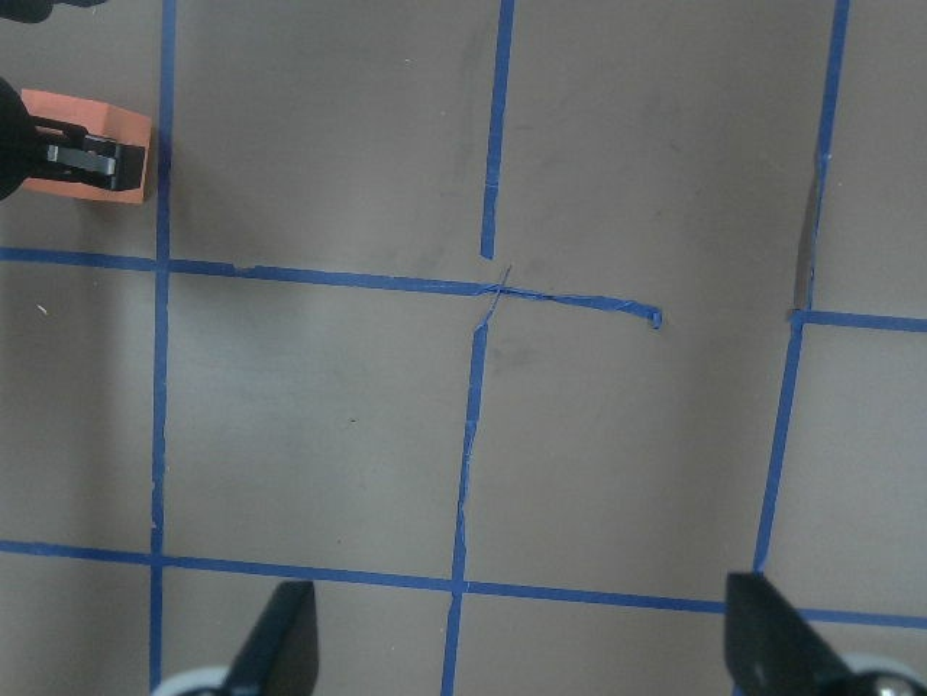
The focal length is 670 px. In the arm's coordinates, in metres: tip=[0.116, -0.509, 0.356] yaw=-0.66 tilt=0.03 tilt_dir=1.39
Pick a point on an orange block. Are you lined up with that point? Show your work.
Orange block: pixel (105, 119)
Going straight down, the gripper lands at: (492, 388)
Gap right in the picture ≈ -0.250 m
Gap up in the picture ≈ 0.190 m
Picture right, in the arm's axes = (cos(yaw), sin(yaw)) = (cos(-0.66), sin(-0.66)) = (0.790, -0.613)
Picture up, in the arm's axes = (-sin(yaw), cos(yaw)) = (0.613, 0.790)
Move = gap right * picture right + gap up * picture up = -0.250 * (0.790, -0.613) + 0.190 * (0.613, 0.790) = (-0.081, 0.303) m
Goal = tip + move = (0.116, -0.509) + (-0.081, 0.303) = (0.035, -0.206) m
Length of the move = sqrt((-0.081)^2 + 0.303^2) = 0.314 m
Lined up (within 0.02 m)? 0.314 >= 0.02, so no
